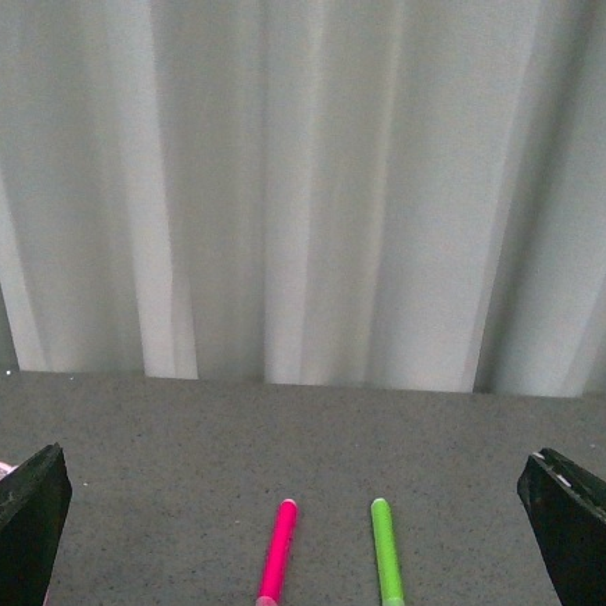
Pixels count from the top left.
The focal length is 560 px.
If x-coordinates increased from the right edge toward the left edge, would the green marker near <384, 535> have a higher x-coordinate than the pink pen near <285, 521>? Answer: no
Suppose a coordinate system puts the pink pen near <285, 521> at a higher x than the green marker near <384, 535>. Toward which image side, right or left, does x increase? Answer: left
